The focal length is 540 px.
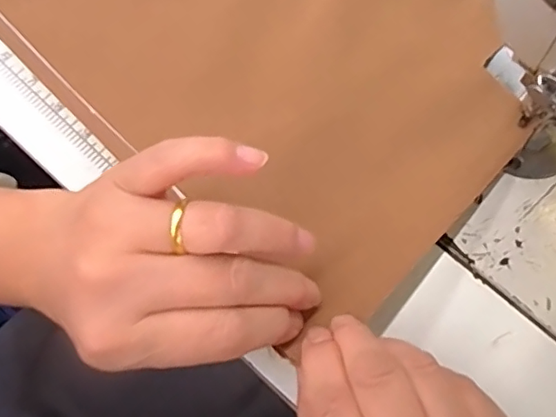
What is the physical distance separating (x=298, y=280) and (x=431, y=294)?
9.0 centimetres

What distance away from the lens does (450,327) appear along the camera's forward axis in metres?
0.28

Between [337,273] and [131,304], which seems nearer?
[131,304]

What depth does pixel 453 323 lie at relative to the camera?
0.909 ft

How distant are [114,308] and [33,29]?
0.689 ft

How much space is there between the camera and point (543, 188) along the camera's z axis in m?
0.28

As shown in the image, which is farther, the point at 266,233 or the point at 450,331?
the point at 450,331

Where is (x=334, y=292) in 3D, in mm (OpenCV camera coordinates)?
(28, 40, 260)

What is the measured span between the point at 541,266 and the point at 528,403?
68 mm

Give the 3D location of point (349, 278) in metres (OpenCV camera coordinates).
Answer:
(0.036, 0.034, 0.264)

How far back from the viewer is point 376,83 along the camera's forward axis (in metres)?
0.30

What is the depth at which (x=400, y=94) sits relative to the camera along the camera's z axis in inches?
11.61

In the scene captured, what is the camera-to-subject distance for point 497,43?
29.3 centimetres

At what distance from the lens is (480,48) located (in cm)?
29.5

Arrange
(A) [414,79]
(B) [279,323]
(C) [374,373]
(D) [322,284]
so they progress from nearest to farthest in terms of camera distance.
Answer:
(C) [374,373] < (B) [279,323] < (D) [322,284] < (A) [414,79]

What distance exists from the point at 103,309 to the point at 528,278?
20.6 centimetres

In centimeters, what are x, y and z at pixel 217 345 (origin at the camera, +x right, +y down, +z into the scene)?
(-2.1, 5.0, 20.7)

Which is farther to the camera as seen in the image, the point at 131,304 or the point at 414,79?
the point at 414,79

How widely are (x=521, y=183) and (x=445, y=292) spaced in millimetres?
74

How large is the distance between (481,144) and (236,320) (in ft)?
0.54

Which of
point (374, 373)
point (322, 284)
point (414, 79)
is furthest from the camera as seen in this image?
point (414, 79)

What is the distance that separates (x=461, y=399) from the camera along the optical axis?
201 millimetres

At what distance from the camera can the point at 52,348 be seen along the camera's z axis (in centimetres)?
39.6
